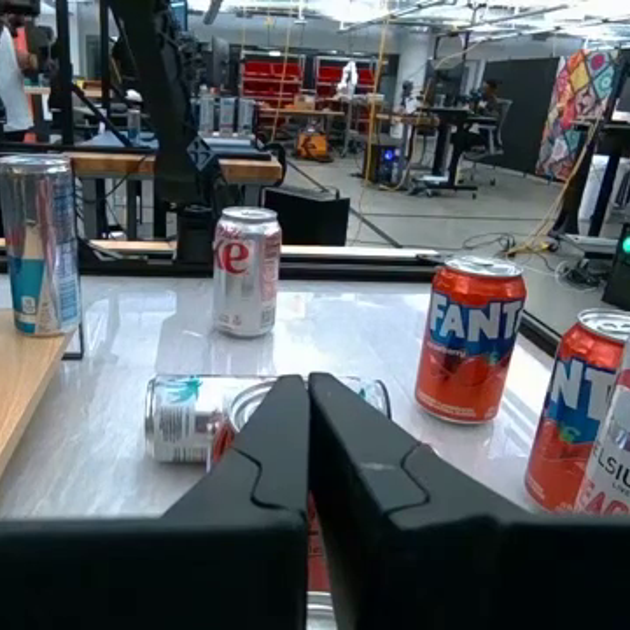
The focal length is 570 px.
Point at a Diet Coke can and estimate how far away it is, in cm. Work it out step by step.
Location: (245, 235)
Endpoints: (240, 334), (250, 209)
Size in the image = √((250 − 240)² + (334 − 209)²) = 125 px
Real size ≈ 12.4 cm
Distance = focal length × real size ÷ size in the image = 570 × 12.4 ÷ 125 = 56.5 cm
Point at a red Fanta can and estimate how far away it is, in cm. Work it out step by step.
Location: (476, 308)
Endpoints: (456, 420), (484, 258)
Size in the image = √((484 − 456)² + (420 − 258)²) = 164 px
Real size ≈ 12.5 cm
Distance = focal length × real size ÷ size in the image = 570 × 12.5 ÷ 164 = 43.4 cm
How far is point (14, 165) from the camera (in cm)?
41.1
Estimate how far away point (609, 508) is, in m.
0.23
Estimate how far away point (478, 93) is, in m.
4.33
